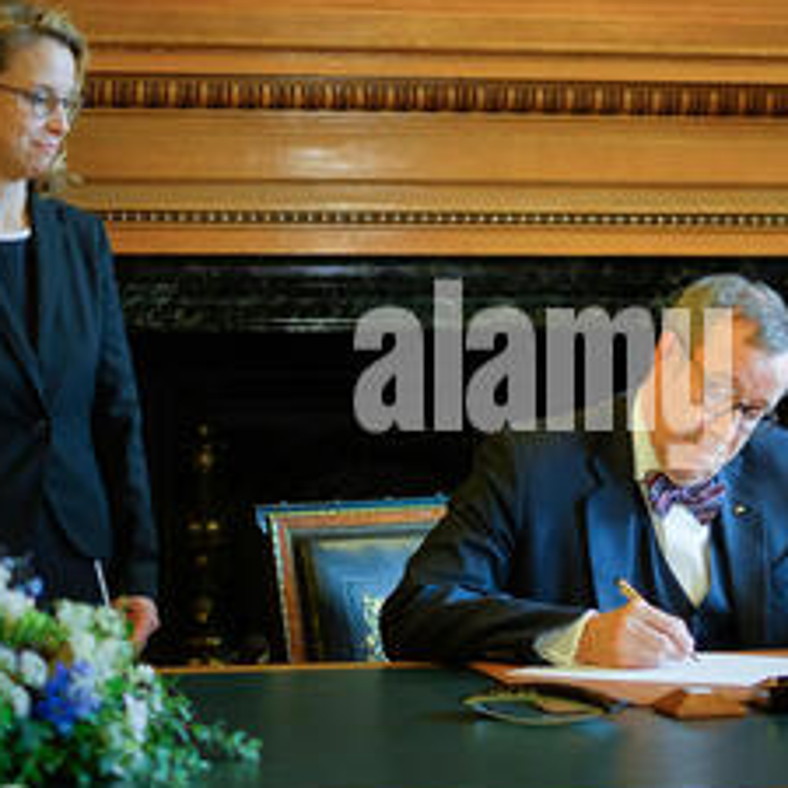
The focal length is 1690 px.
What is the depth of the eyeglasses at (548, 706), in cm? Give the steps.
Opposite edges: (464, 706), (615, 706)
Physical size ≈ 17.0 cm
Size in the image = 615 - 464 = 151 px
Depth = focal length · physical size / size in the image = 1690 · 17.0 / 151 = 190.3 cm
